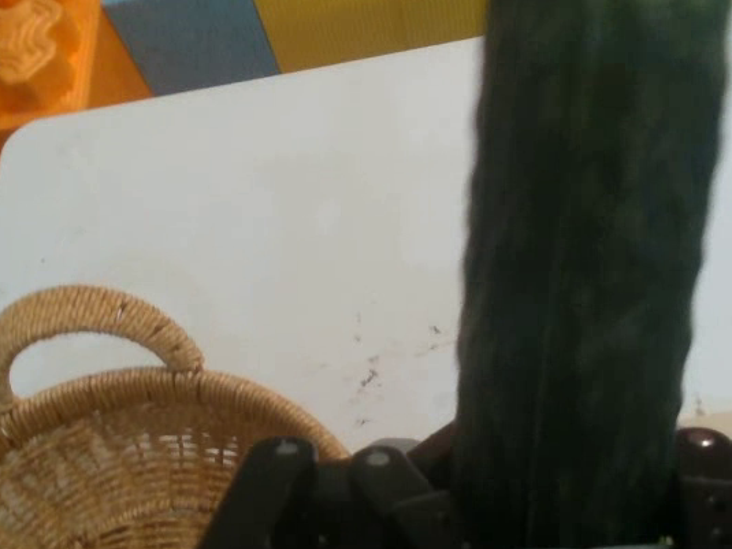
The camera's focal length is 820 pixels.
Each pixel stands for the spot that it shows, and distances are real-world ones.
Measure the straight-line distance from point <609, 433> to point <0, 418>. Round it.
The distance is about 0.34 metres.
Give the depth of point <593, 95> relative to the camera. Round it.
Roughly 0.11 metres.
how about point <599, 473>, is it farther than 0.09 metres from the camera
Yes or no?
Yes.
Can you tell how far point <531, 175> is from the camera? Round it.
It's about 0.11 metres away.
How far into the scene is point <609, 433>, counting from the camera? Round it.
Its depth is about 0.12 metres.
What's the z-distance of point <0, 418> from the camera? Round it.
Looks like 0.39 metres.
I want to know how far point <236, 523> is from the camera. Round it.
About 0.12 metres.
